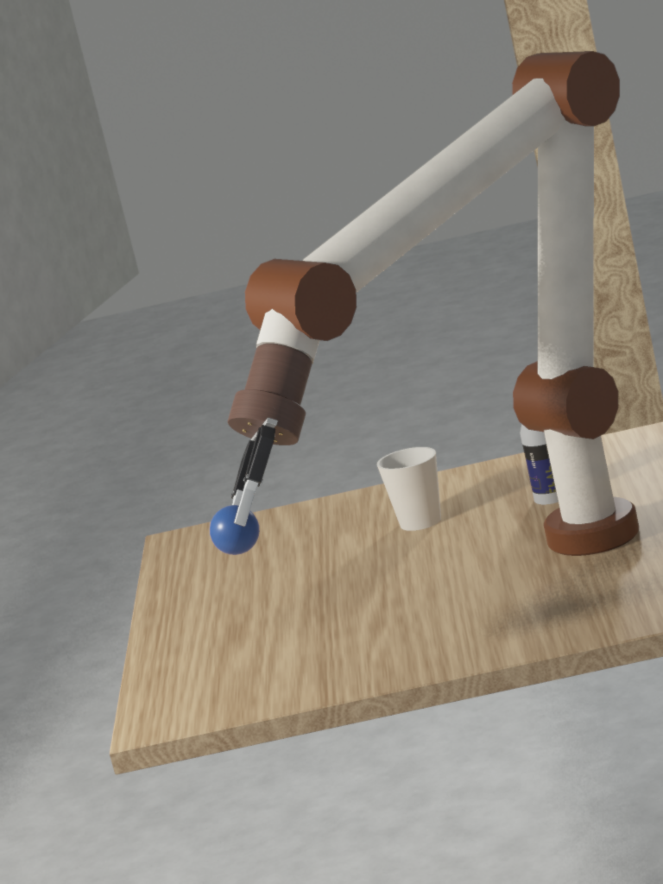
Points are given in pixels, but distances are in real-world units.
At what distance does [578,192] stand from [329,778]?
145.3 cm

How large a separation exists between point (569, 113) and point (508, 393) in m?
3.037

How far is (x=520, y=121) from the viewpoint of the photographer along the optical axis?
9.185 feet

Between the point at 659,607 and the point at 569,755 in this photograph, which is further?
the point at 569,755

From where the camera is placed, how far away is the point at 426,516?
3.147m

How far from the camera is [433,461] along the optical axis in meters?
3.135

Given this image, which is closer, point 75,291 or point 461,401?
point 461,401

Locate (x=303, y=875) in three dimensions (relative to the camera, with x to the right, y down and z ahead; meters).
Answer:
(-0.044, 0.685, 3.651)

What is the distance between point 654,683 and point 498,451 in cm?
144.9

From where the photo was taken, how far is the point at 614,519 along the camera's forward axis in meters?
2.926

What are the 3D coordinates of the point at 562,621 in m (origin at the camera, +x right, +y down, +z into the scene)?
(0.274, 0.213, 2.745)

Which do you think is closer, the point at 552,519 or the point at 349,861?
the point at 552,519

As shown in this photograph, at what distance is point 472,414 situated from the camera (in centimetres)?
573.0

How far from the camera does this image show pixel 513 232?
7473 mm

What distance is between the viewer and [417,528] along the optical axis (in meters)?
3.152

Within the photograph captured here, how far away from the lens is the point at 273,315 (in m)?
2.678

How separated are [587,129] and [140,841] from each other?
1.621 meters
